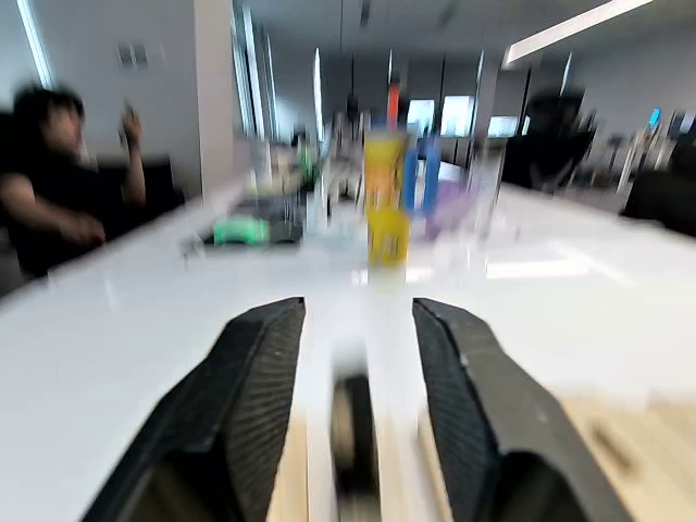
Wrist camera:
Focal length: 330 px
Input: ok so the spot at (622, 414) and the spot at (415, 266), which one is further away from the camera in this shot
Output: The spot at (415, 266)
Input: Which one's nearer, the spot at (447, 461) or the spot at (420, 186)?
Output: The spot at (447, 461)
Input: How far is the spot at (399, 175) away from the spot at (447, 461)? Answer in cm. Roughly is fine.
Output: ~47 centimeters
